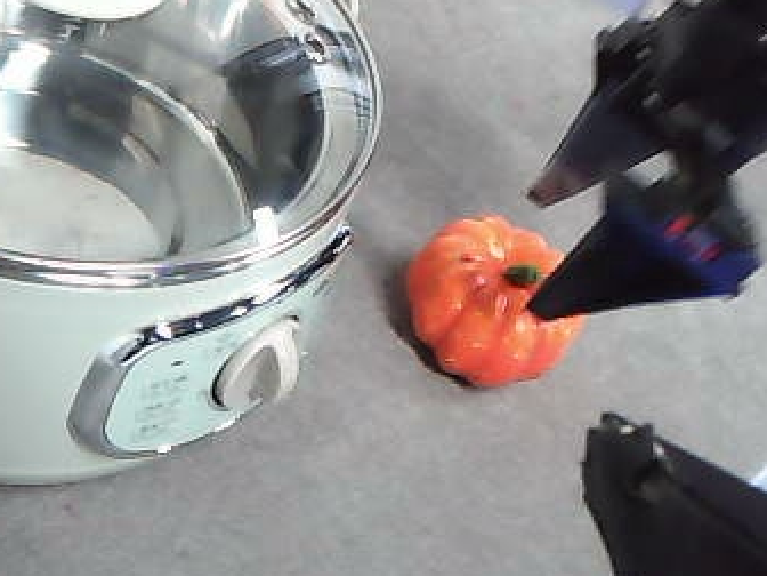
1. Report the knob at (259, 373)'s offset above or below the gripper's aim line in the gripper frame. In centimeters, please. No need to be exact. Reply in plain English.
You'd move 10 centimetres down.
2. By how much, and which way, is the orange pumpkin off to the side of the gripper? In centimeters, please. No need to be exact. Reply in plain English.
Best guess: 11 centimetres to the right.
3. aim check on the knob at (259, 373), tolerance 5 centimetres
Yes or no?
No.
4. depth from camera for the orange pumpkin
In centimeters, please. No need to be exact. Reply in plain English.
Looks like 48 centimetres.
